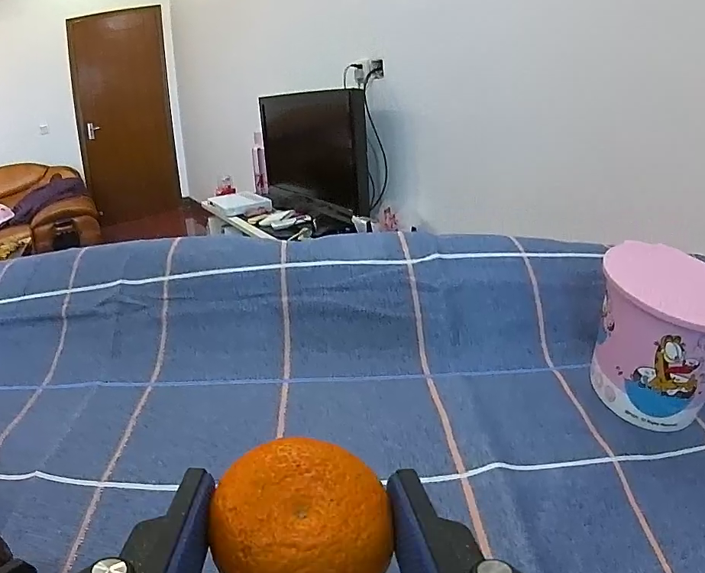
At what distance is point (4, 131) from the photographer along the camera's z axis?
304.8cm

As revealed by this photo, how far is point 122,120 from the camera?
367.0 cm

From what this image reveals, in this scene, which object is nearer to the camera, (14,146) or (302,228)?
(302,228)

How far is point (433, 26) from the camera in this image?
1.24 metres

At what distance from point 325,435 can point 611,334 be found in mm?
176

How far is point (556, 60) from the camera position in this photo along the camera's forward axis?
941 millimetres

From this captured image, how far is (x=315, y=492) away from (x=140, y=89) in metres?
4.44

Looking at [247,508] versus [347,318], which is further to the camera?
[347,318]

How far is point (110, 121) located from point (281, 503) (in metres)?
4.38

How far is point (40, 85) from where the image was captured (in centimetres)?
313.0

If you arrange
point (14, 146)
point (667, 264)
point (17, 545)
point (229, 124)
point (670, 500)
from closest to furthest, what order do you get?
point (17, 545) → point (670, 500) → point (667, 264) → point (229, 124) → point (14, 146)

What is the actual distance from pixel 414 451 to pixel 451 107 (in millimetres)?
1250

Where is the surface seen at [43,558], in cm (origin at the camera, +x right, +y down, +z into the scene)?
(-13.4, 11.6, 14.6)

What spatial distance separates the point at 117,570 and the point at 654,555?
209mm

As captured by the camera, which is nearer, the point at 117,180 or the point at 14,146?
the point at 14,146

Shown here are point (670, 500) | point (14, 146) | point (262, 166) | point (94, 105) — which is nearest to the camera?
point (670, 500)

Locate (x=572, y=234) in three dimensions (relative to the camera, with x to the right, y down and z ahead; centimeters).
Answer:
(52.8, -13.8, 104.0)

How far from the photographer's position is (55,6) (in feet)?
9.74

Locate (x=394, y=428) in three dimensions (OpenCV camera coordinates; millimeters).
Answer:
(23, 74, 239)

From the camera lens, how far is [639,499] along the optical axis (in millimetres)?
183

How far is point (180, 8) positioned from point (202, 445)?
413.2cm

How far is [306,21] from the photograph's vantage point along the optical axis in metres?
1.81

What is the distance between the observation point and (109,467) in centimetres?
20.5
